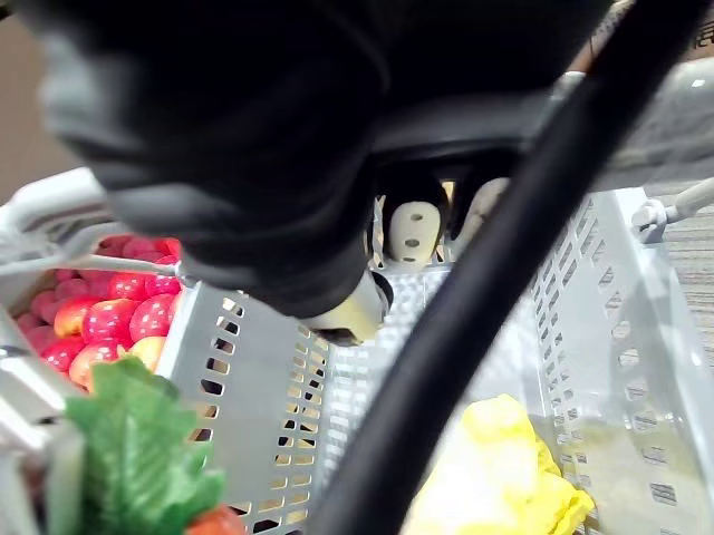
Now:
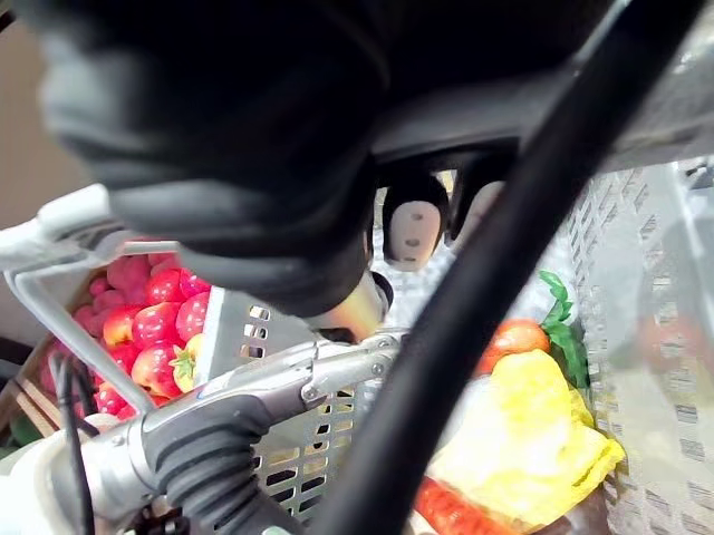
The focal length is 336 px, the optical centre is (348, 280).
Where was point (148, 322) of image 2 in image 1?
[103, 317]
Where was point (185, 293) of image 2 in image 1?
[149, 292]
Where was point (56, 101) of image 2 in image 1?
on the gripper
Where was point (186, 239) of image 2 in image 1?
on the gripper
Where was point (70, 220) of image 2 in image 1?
moved
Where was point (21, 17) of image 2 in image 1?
on the gripper
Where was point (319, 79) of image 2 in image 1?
on the gripper
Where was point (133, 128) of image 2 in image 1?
on the gripper
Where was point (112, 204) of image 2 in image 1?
on the gripper
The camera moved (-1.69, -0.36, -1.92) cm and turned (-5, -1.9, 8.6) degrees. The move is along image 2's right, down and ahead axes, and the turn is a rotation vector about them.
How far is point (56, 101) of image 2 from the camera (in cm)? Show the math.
Match in image 1: it moves with the camera, so can't triangulate
Depth ≈ 4.5 cm
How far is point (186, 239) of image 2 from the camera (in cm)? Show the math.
Match in image 1: it moves with the camera, so can't triangulate
Depth ≈ 6.1 cm
